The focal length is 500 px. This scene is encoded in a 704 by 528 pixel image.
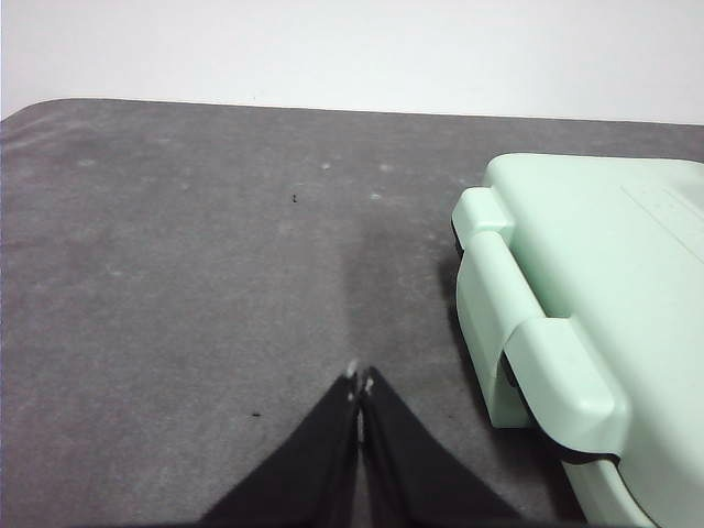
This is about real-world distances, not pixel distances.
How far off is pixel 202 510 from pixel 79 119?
21.85 inches

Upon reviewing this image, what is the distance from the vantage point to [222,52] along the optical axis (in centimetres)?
64.1

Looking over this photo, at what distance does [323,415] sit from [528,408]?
0.413ft

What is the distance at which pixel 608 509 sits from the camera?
179 mm

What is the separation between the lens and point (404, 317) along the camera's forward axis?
1.067 ft

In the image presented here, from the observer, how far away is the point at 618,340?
0.188 m

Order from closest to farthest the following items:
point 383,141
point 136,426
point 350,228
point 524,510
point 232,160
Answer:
point 524,510 → point 136,426 → point 350,228 → point 232,160 → point 383,141

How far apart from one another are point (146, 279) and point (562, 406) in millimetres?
277

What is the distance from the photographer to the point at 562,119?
27.49 inches

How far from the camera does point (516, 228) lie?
27.2cm

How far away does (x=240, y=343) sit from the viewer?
0.976 feet

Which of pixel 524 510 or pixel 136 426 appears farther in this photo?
pixel 136 426

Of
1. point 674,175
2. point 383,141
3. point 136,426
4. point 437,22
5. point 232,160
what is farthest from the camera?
point 437,22

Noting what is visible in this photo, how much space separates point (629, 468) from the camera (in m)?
0.171

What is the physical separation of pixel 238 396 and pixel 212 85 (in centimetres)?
52.0

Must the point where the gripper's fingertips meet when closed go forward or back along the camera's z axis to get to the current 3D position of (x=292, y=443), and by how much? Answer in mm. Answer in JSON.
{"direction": "back", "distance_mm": 38}

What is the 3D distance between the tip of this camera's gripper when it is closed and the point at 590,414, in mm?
96

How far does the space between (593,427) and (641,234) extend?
0.118 m

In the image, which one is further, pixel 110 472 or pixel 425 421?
pixel 425 421

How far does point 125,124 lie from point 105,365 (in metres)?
0.416

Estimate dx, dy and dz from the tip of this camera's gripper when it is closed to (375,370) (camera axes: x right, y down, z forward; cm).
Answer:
(0.8, 3.1, 16.2)

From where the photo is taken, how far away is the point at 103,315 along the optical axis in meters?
0.311

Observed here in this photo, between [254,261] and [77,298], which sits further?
[254,261]

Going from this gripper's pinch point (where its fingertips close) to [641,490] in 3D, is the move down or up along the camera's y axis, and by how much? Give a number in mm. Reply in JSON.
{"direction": "down", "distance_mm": 45}

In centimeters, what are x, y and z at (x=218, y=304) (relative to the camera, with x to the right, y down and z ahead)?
(-9.3, 2.6, 32.7)

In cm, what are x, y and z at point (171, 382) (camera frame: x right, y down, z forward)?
(-10.2, 6.3, 27.0)

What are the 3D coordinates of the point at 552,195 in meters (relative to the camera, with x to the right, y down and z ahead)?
(0.109, -0.039, 0.284)
